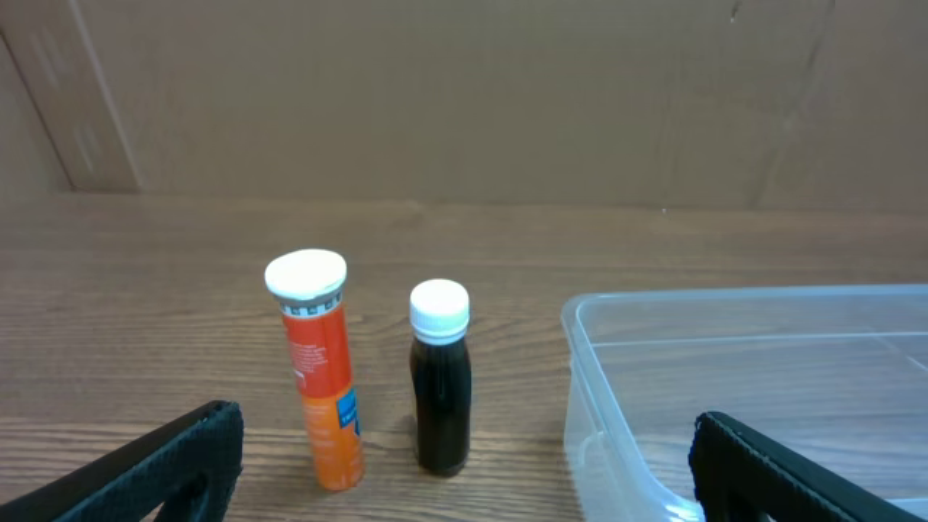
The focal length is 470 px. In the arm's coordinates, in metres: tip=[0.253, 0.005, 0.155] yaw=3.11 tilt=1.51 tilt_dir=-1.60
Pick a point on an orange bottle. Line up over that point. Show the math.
Orange bottle: at (305, 276)
Where the gripper would land: below the image
Offset right in the image ≈ -0.067 m
Offset up in the image ≈ 0.103 m
Image right, in the arm's axes = (cos(yaw), sin(yaw)) = (cos(3.11), sin(3.11)) = (-1.000, 0.032)
Image up, in the arm's axes = (-sin(yaw), cos(yaw)) = (-0.032, -1.000)
Move = offset right × image right + offset up × image up = -0.067 × (-1.000, 0.032) + 0.103 × (-0.032, -1.000) = (0.064, -0.105) m
New position = tip + move = (0.253, 0.005) + (0.064, -0.105) = (0.317, -0.100) m
Length of the move = √(0.064² + (-0.105)²) = 0.123 m
Lined up to begin with (within 0.02 m)? 0.123 ≥ 0.02, so no
